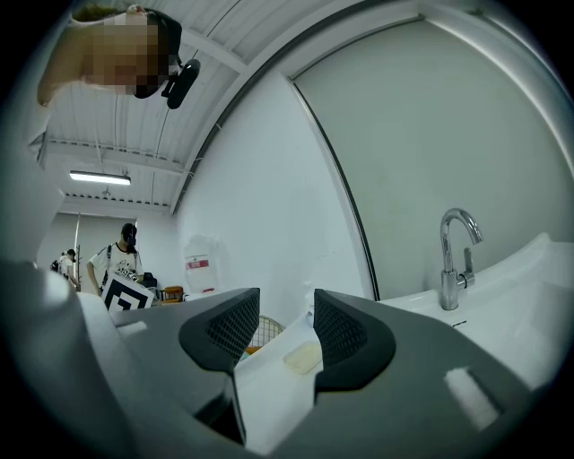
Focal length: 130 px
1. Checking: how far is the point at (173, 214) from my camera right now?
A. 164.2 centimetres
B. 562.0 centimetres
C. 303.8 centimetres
C
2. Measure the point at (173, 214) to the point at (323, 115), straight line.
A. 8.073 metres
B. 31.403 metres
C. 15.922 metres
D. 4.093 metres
D
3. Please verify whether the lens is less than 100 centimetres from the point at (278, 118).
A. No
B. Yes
B
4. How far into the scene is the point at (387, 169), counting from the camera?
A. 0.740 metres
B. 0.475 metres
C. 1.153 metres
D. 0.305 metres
B
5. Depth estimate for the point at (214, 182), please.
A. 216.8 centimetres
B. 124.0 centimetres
B
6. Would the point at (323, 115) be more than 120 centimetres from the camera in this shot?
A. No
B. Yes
A
